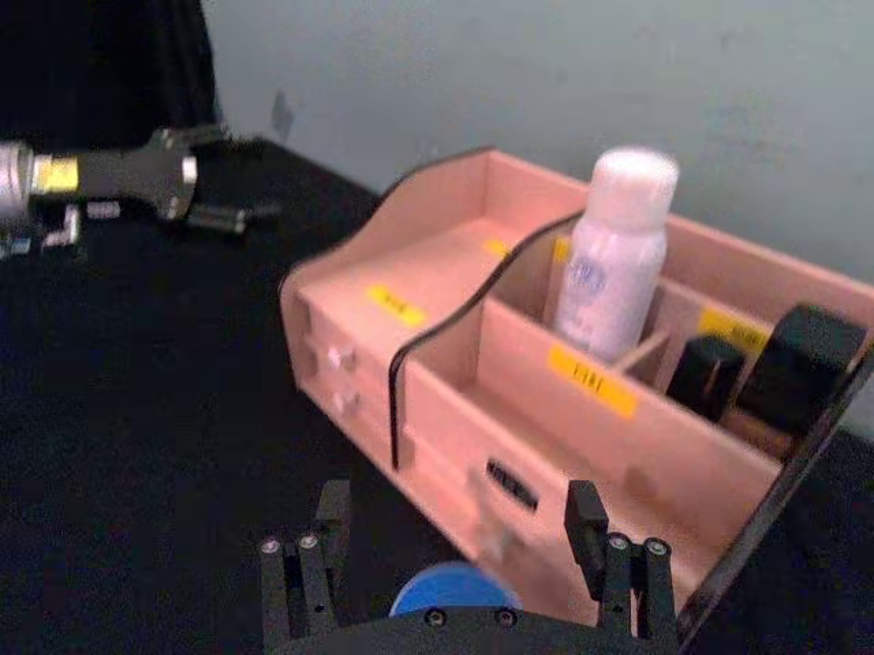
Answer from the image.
Q: Estimate the physical length of the bottle from the picture. Give it in mm. Roughly is fine. Leave out the unit.
A: 96
Q: Would the bottle make it through a 30 mm-wide passage? True or false?
A: false
